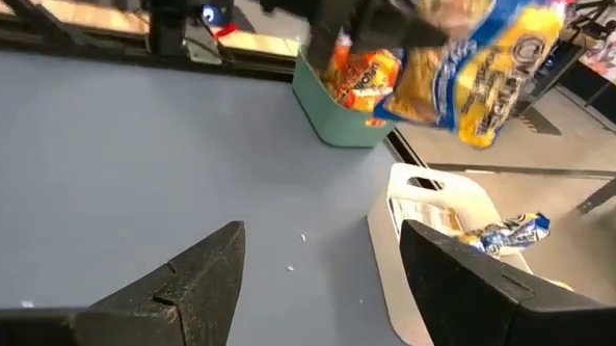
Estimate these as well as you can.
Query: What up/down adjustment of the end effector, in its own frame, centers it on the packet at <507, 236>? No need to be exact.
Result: 0.10 m down
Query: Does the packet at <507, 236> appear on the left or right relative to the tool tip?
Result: right
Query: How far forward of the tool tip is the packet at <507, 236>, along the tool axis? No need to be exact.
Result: 0.17 m
